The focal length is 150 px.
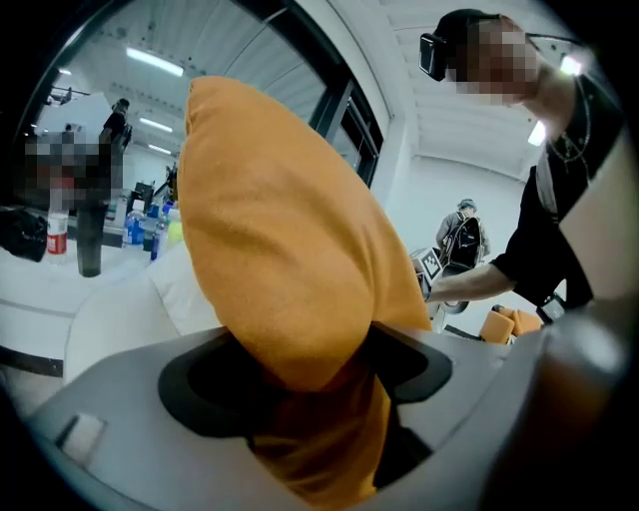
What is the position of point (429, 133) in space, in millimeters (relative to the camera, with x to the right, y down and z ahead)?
(1890, -2025, 1765)

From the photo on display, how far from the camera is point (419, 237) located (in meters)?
2.23

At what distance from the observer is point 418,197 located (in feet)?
7.41

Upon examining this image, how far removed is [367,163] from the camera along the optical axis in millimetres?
1606

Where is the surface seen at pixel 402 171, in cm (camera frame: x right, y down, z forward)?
(120.9, -116.5, 180.5)

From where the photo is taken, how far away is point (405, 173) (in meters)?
2.01

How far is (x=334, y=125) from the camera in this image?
0.91 metres

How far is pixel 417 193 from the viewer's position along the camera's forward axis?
226.6 centimetres

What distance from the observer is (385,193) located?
1.54 metres

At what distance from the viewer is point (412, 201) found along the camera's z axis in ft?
7.58

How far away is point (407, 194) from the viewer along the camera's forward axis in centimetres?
235.4
